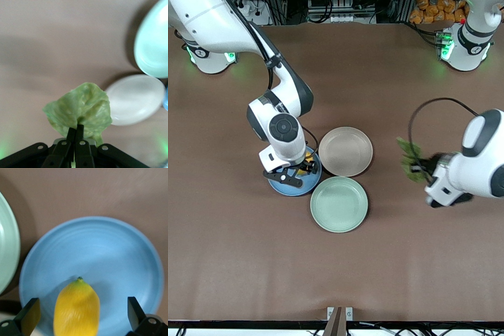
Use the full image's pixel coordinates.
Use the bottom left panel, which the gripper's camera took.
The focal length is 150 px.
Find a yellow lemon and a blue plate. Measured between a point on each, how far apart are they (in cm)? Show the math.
Yellow lemon: pixel (76, 309), depth: about 17.7 cm
Blue plate: pixel (97, 248), depth: about 21.2 cm
Offset in the image plane: about 7.6 cm
Depth offset = 21.2 - 17.7 = 3.5 cm
Distance = sqrt(offset in the image plane^2 + depth offset^2) = sqrt(7.6^2 + 3.5^2) = 8.4 cm
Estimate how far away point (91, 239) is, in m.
0.207
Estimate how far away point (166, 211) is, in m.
0.220
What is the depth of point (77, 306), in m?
0.179
